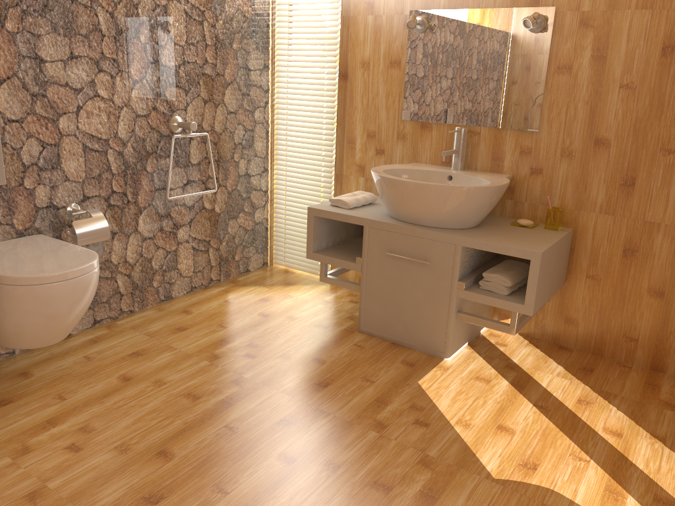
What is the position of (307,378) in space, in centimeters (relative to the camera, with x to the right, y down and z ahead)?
(-12, 51, 239)

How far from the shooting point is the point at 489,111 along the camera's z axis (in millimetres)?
2743

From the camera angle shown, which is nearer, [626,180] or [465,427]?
[465,427]

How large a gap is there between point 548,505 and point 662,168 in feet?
4.79

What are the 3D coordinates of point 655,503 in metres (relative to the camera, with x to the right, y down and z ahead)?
(0.96, 0.75, 1.76)

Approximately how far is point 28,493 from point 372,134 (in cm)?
224

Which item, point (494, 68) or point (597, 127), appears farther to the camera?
point (494, 68)

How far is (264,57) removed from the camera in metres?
3.32

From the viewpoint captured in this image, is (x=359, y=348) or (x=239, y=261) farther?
(x=239, y=261)

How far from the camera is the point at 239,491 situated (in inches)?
68.2

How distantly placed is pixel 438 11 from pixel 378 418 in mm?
1895

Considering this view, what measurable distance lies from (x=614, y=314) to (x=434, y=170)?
1.04 m

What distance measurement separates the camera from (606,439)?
2.06 metres

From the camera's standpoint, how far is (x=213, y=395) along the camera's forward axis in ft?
7.34

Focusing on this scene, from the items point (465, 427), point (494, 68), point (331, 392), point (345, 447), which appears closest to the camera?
point (345, 447)

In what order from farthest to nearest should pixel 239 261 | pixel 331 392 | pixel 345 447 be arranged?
pixel 239 261 > pixel 331 392 > pixel 345 447

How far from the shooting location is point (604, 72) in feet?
8.00

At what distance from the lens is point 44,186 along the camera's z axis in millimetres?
2406

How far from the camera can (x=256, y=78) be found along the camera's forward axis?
3.30m

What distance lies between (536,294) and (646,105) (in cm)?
90

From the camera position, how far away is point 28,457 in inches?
72.5

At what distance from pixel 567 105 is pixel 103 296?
7.46 feet

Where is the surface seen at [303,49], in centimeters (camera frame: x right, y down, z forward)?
(-19, -113, 326)
